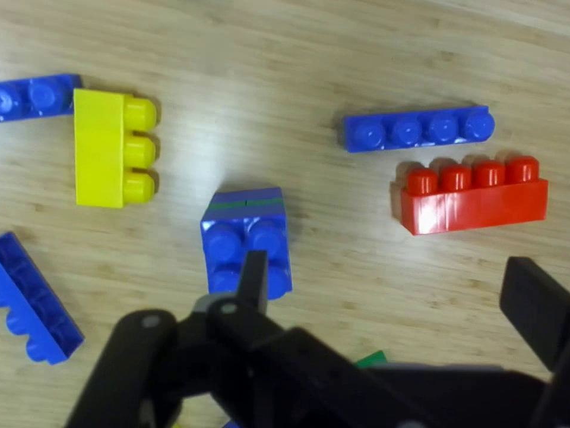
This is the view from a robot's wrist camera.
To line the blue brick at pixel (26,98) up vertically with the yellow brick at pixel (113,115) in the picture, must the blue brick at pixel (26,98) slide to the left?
no
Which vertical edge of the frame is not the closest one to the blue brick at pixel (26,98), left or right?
right
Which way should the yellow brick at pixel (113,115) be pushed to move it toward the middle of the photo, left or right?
right
